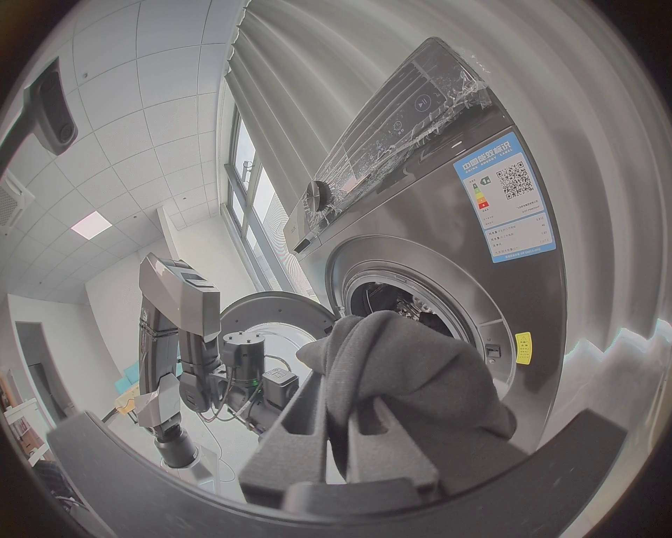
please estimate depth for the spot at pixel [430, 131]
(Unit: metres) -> 0.14 metres
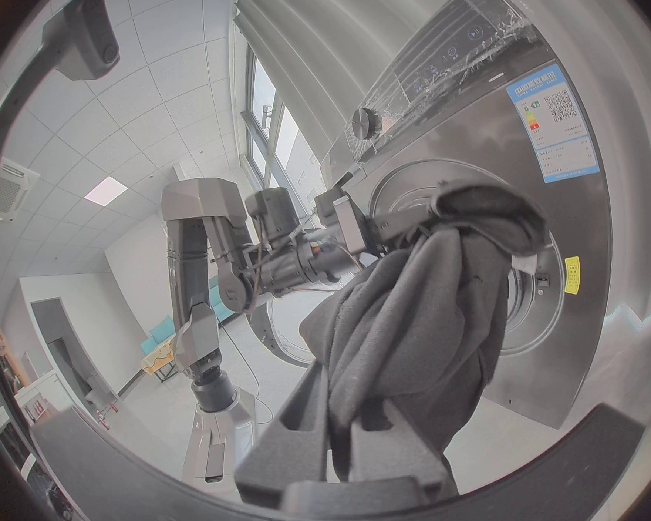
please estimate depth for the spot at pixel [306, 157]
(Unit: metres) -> 1.98 metres
